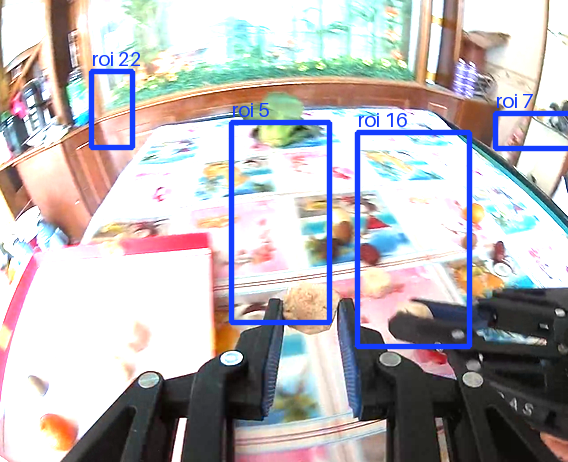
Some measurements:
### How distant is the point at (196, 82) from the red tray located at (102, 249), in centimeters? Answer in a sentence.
I get 120 centimeters.

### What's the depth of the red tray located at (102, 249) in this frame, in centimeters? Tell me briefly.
Around 27 centimeters.

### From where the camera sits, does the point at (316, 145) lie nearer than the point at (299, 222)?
No.

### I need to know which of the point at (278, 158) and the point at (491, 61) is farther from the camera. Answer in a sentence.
The point at (491, 61) is the more distant one.

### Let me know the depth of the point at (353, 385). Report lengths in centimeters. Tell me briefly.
7 centimeters.

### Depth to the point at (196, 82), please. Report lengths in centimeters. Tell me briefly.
Somewhere near 117 centimeters.

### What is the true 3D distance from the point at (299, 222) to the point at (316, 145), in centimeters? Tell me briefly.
Best guess: 24 centimeters.

